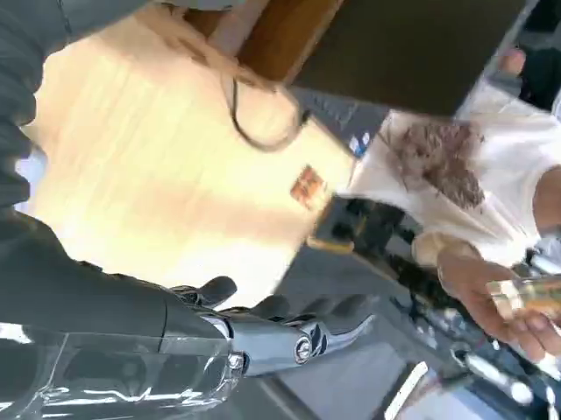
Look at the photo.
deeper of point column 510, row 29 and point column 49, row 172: Point column 49, row 172.
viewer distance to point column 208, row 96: 0.393 m.
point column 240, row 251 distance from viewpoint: 0.560 m.
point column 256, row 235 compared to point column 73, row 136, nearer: Point column 73, row 136.
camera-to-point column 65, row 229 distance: 0.349 m.
